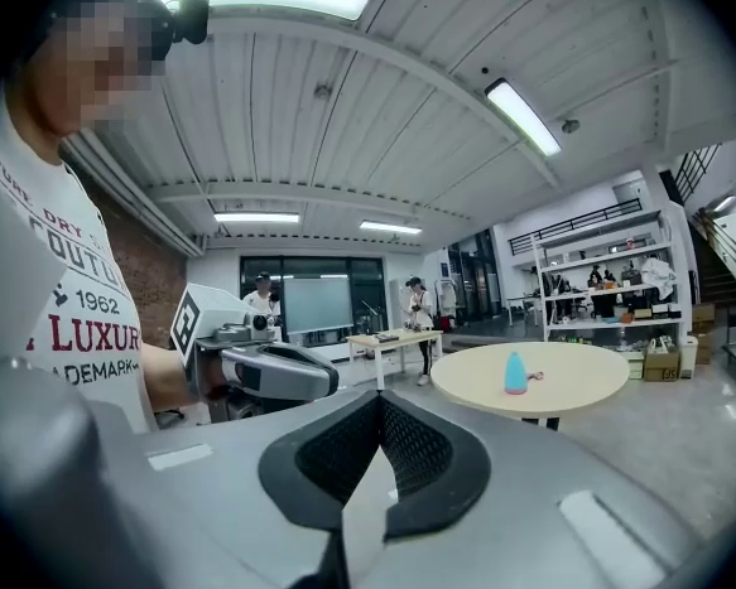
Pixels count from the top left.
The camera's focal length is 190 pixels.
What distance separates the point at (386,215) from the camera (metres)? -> ~3.470 metres
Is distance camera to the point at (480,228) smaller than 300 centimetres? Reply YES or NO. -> NO
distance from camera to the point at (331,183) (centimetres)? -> ~244.0 centimetres
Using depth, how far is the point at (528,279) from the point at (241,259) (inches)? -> ~432.5 inches
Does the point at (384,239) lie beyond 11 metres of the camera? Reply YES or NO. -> NO
